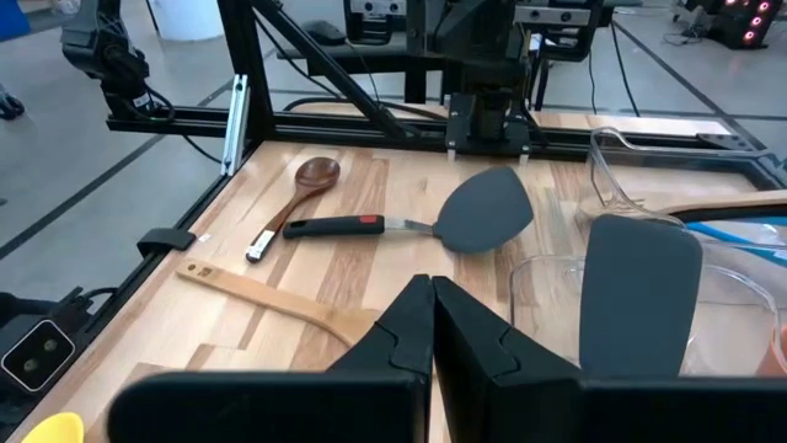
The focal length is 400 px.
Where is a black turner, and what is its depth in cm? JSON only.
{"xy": [643, 262], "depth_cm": 27.8}
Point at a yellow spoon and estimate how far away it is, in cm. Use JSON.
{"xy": [67, 423], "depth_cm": 29.0}
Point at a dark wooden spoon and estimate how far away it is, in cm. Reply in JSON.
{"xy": [317, 172], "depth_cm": 54.7}
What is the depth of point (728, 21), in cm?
380.5
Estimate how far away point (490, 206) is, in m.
0.44
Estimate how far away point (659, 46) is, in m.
3.98
